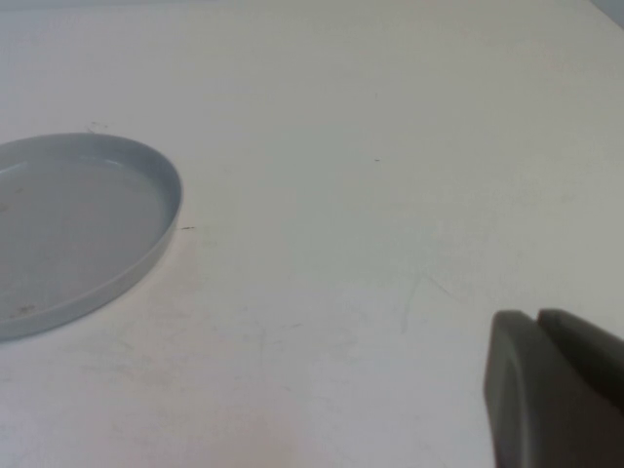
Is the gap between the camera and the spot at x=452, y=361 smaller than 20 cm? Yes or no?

No.

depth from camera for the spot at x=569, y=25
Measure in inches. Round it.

26 in.

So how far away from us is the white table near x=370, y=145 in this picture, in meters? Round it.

0.46 m.

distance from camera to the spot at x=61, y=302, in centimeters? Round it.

33 cm.

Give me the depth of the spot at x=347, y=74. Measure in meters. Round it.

0.56 m.

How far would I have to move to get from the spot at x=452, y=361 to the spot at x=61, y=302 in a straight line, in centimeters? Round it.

21 cm.

